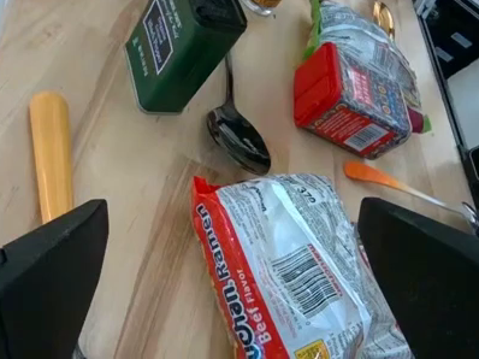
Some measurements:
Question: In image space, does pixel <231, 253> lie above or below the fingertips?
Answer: below

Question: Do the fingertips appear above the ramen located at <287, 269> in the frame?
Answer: yes

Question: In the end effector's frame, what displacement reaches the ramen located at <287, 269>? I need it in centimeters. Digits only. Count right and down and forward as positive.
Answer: 3.2, 6.6, 6.1

